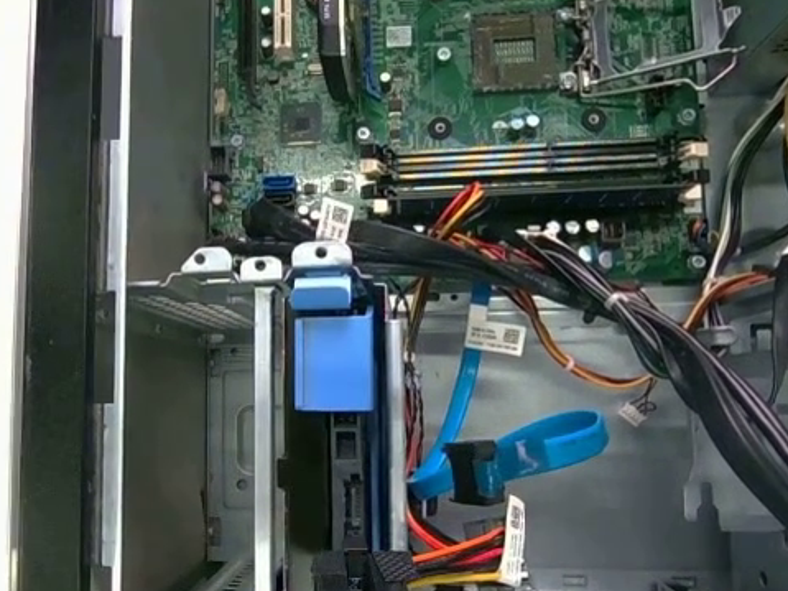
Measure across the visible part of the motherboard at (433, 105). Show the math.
Physical span ≈ 24.2 cm
Edges: (213, 105), (701, 105)
Apparent span = 701 - 213 = 488 px
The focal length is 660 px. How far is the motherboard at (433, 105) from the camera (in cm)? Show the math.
Distance from the camera = focal length · physical span / apparent span = 660 · 24.2 / 488 = 32.7 cm
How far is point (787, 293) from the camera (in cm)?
23.3
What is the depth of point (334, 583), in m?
0.145
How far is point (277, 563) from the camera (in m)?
0.189
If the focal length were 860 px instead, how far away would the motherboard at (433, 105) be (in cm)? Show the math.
Distance from the camera = focal length · physical span / apparent span = 860 · 24.2 / 488 = 42.6 cm
